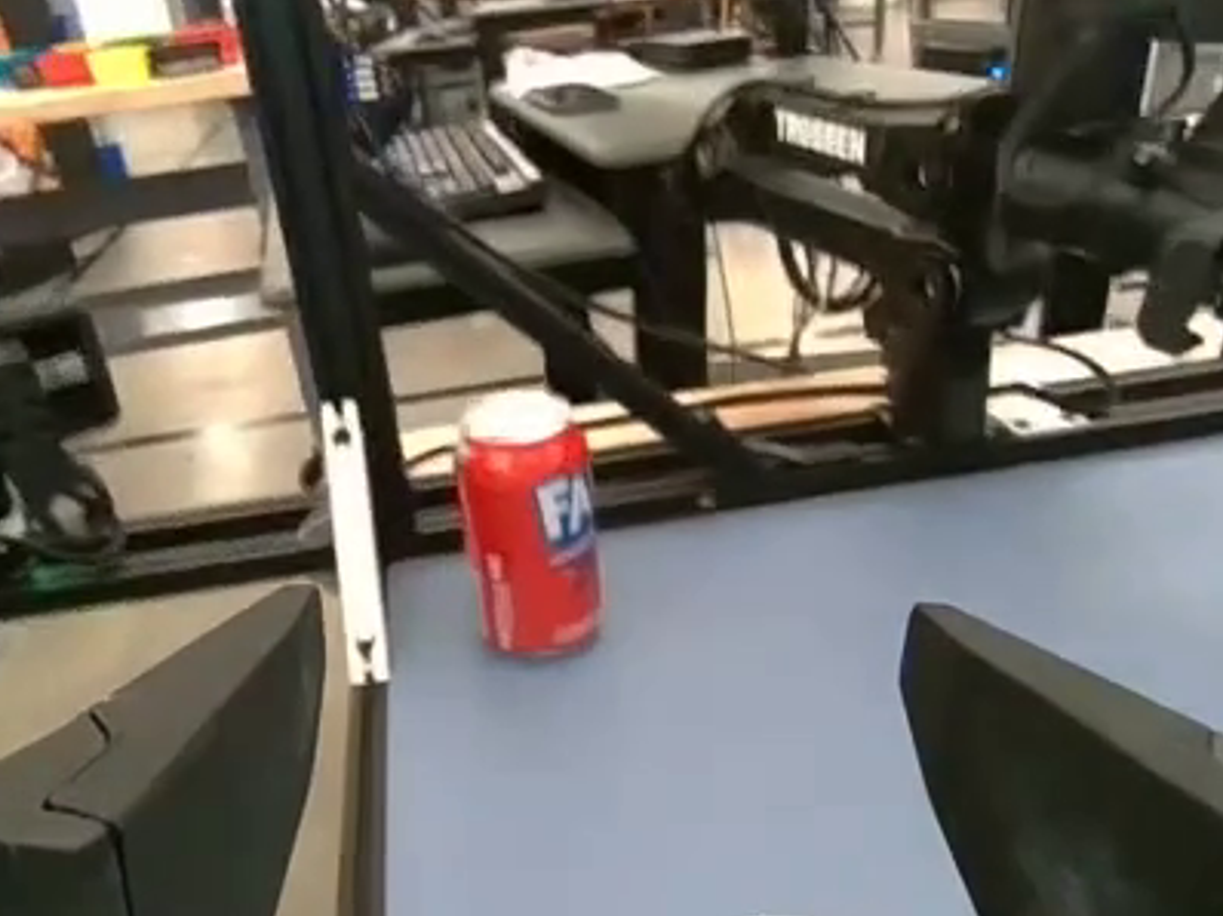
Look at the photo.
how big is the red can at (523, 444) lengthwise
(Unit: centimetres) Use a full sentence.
In real life, the red can at (523, 444) is about 13.4 cm long.

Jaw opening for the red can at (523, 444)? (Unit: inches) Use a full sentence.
The estimated width of the red can at (523, 444) is 2.5 in.

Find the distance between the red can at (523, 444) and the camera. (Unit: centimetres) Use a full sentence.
The red can at (523, 444) lies at roughly 46.1 cm from the camera.

